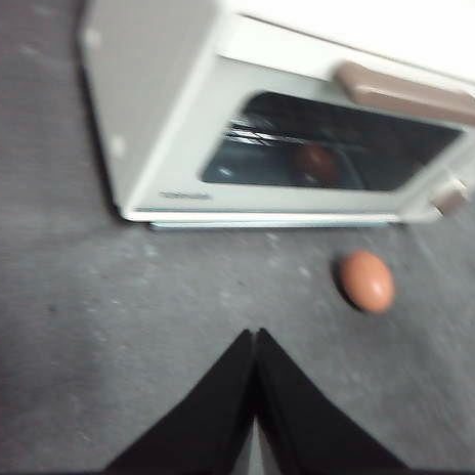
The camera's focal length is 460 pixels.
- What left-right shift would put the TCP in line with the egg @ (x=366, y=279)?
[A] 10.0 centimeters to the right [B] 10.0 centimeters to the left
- [A]
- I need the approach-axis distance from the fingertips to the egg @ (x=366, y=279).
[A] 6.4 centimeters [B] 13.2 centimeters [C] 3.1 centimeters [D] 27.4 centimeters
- [D]
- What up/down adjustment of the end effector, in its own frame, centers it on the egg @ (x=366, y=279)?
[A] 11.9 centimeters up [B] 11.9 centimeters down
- [B]
